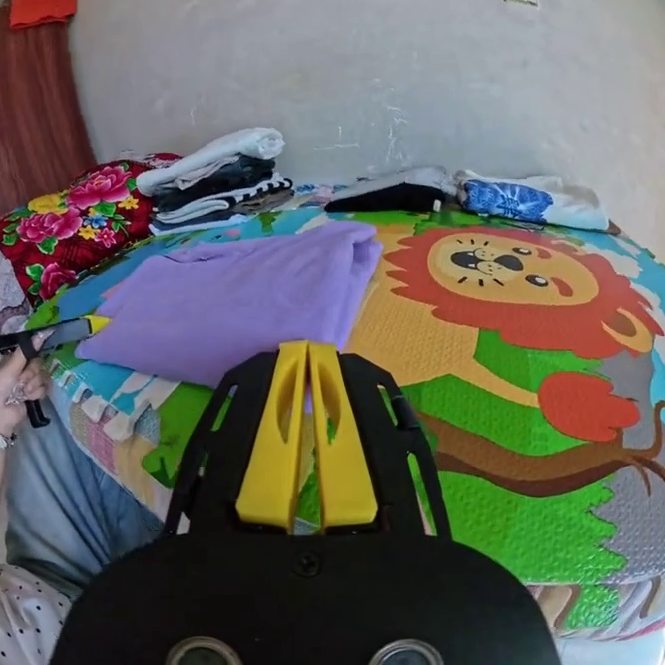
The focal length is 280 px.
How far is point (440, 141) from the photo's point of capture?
734 millimetres

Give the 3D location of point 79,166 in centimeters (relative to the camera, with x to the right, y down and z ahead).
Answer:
(-131.1, -91.5, 95.6)

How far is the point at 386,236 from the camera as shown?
0.47 meters

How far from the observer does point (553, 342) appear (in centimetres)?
21.8

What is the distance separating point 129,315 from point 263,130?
25.75 inches

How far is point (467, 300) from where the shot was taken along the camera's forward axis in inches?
11.33

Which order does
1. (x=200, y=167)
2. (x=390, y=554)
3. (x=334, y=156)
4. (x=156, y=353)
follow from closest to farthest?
(x=390, y=554), (x=156, y=353), (x=200, y=167), (x=334, y=156)

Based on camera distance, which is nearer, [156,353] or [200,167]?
[156,353]

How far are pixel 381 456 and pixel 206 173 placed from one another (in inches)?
31.91

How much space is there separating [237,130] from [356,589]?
1.22 meters

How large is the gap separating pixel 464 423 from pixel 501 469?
0.132 ft

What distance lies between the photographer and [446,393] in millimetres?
195

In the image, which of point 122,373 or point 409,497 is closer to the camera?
point 409,497

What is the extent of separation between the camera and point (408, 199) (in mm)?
589

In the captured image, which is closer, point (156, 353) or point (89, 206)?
point (156, 353)

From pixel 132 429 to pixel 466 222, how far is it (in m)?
0.63

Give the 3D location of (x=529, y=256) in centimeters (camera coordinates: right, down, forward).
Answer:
(30.1, -11.7, 36.4)

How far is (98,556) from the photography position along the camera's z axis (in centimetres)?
25.1

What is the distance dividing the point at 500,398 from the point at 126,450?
33.0 centimetres

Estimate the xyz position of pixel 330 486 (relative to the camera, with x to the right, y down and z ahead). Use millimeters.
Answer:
(0, 38, 63)

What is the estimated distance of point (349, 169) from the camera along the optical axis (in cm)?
88.3

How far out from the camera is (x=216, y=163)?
0.63m

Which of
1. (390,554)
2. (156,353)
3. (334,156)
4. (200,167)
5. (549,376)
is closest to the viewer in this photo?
(390,554)
